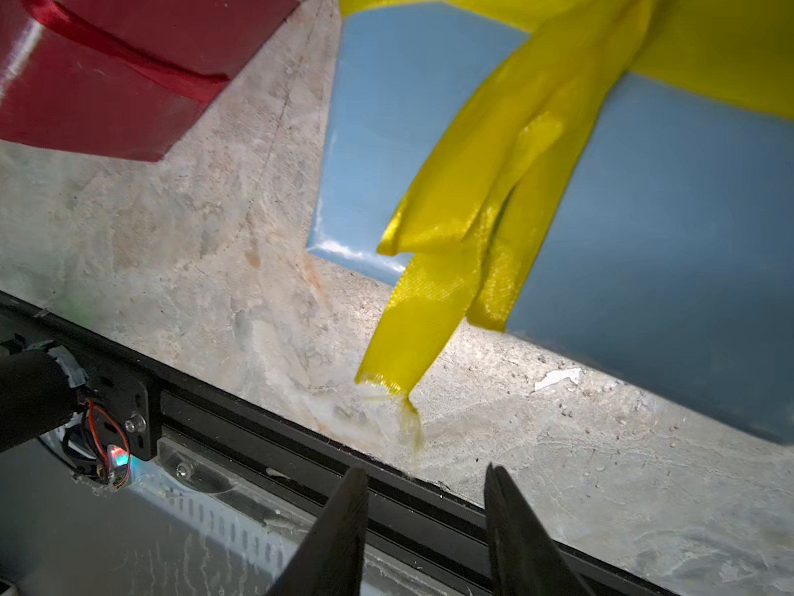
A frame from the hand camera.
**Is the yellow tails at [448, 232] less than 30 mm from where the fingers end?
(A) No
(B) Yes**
(A) No

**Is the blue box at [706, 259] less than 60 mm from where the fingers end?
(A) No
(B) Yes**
(A) No

